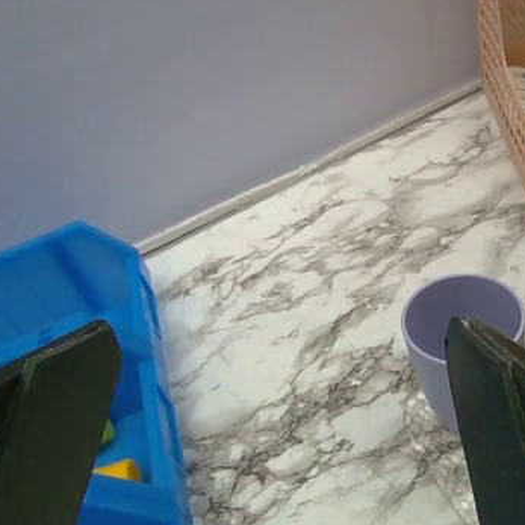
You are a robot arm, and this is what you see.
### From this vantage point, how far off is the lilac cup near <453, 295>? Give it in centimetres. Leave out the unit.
41.3

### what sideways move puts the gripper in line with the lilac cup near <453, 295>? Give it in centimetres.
right 10.8

